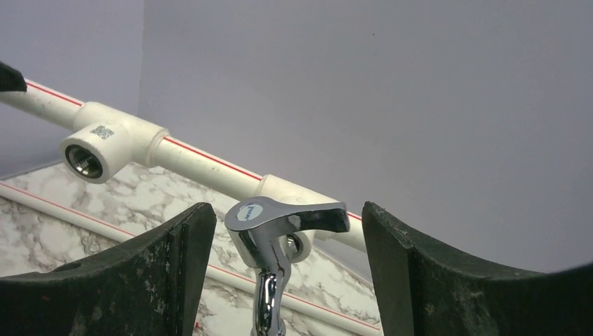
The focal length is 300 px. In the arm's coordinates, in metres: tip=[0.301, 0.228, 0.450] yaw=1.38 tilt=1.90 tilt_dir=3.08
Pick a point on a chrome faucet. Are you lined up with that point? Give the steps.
Chrome faucet: at (262, 220)
Where the gripper would land, going straight down: (280, 225)
Error right in the picture ≈ -0.009 m
Error up in the picture ≈ 0.000 m
Picture right, in the arm's axes = (cos(yaw), sin(yaw)) = (cos(1.38), sin(1.38)) = (0.190, 0.982)
Picture up, in the arm's axes = (-sin(yaw), cos(yaw)) = (-0.982, 0.190)
Move = error right × picture right + error up × picture up = -0.009 × (0.190, 0.982) + 0.000 × (-0.982, 0.190) = (-0.002, -0.009) m
Target = tip + move = (0.301, 0.228) + (-0.002, -0.009) = (0.299, 0.219) m
Distance to move = √((-0.002)² + (-0.009)²) = 0.009 m
Lined up (within 0.02 m)? 0.009 < 0.02, so yes
